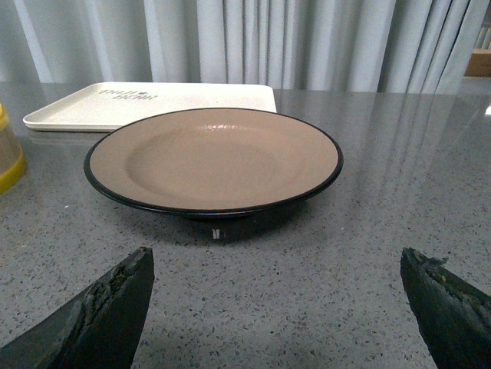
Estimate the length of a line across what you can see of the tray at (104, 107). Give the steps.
Actual span ≈ 38.0 cm
Edges: (46, 106), (275, 106)
Span in pixels = 275 − 46 = 229 px
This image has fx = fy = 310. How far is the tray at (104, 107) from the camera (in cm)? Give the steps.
Distance from the camera = focal length × actual span / span in pixels = 310 × 38.0 / 229 = 51.4 cm
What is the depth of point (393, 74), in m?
0.66
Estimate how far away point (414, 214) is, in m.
0.27
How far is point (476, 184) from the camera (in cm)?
32.3
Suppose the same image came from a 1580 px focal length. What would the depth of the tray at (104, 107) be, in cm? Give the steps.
Distance from the camera = focal length × actual span / span in pixels = 1580 × 38.0 / 229 = 262.2 cm
